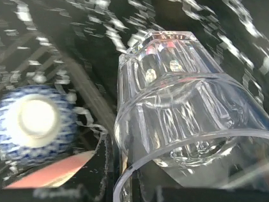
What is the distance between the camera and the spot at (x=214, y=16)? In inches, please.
The camera is 13.5 in from the spot at (x=214, y=16).

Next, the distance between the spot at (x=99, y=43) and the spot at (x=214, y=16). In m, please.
~0.167 m

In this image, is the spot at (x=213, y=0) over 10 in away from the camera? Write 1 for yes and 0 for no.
1

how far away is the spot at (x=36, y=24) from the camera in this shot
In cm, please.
Maybe 40.4 cm.

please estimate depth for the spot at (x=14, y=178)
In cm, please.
Roughly 44.3 cm.

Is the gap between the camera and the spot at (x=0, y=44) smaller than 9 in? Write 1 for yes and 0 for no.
0

